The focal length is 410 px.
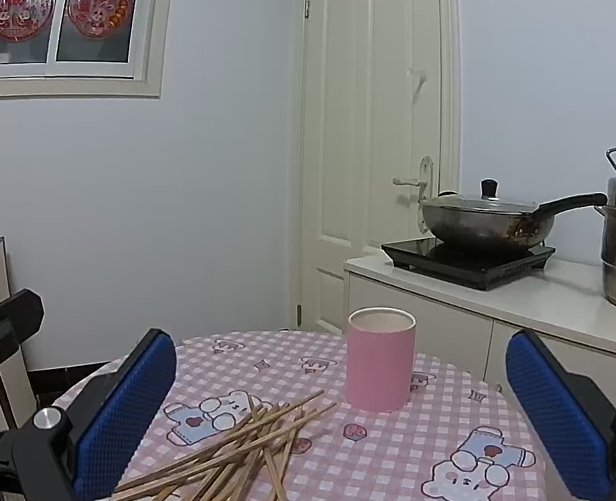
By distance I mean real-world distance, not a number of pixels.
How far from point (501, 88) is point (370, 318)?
2.928ft

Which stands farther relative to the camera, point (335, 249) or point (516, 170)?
point (335, 249)

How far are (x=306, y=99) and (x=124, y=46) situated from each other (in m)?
0.907

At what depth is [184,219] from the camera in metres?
1.782

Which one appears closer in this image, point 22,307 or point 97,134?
point 22,307

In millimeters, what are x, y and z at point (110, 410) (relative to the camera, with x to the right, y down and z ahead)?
(-45, 37, 81)

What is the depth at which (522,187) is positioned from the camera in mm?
1017

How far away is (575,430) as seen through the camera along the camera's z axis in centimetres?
7.2

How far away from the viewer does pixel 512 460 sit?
0.339m

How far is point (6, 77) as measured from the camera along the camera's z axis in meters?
1.273

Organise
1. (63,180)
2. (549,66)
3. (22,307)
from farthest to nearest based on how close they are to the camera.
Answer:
1. (63,180)
2. (549,66)
3. (22,307)

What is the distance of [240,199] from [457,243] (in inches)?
49.96

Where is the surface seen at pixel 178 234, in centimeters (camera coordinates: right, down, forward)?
(-58.3, -6.4, 178.0)

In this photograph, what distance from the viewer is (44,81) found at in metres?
1.336

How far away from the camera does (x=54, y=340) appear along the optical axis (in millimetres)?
1534

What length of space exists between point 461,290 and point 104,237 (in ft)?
4.781

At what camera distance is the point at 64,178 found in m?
1.468

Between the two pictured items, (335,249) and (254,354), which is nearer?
(254,354)

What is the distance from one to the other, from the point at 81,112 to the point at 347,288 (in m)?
1.328

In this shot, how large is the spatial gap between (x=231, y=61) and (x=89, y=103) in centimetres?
68.2

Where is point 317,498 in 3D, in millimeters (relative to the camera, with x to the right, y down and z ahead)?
(5, 222, 319)

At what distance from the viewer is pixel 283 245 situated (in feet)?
6.816

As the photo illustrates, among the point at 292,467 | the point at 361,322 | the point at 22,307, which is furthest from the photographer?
the point at 361,322
